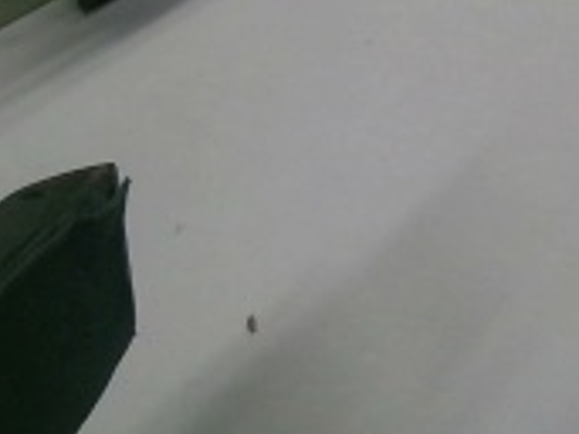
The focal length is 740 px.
Question: Could you estimate how far the spot at pixel 221,384 is from the camera (mm)? Reply in plain English.
Answer: I'd estimate 139 mm.

Question: Which of the spot at pixel 316,116 and the spot at pixel 25,245 is the camera farther from? Reply in plain English.
Answer: It's the spot at pixel 316,116.

Question: Estimate the distance from the camera to the spot at pixel 512,194. Use mm. Reply in plain English.
Answer: That's 162 mm.

Question: depth check: the spot at pixel 235,239 vs the spot at pixel 269,8, which is farther
Reply in plain English.
Answer: The spot at pixel 269,8 lies farther out.

Question: how far is it the spot at pixel 25,245 to the spot at pixel 421,313
Use mm. Reply in plain English.
Answer: That's roughly 91 mm.

Question: What depth does the camera see the spot at pixel 421,313 at (mm)? Reply in plain English.
Answer: About 148 mm.

Question: Give an estimate of the distance between the spot at pixel 512,194 and the spot at pixel 269,8. Use mm. Reply in plain English.
Answer: Close to 75 mm.

